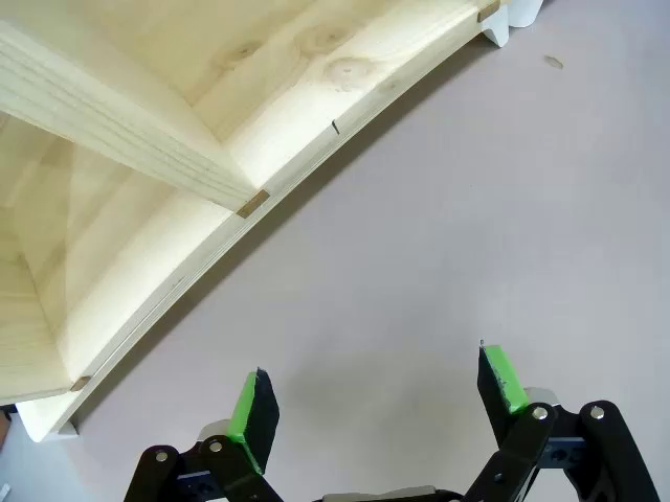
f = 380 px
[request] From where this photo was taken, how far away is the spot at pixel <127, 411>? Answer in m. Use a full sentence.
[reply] From the lens, the spot at pixel <127, 411> is about 0.288 m away.
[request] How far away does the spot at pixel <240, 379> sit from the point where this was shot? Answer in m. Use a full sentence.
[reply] By my estimate, the spot at pixel <240, 379> is 0.264 m from the camera.
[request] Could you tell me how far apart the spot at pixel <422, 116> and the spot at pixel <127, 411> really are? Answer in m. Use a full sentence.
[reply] distance from the spot at pixel <422, 116> to the spot at pixel <127, 411> is roughly 0.348 m
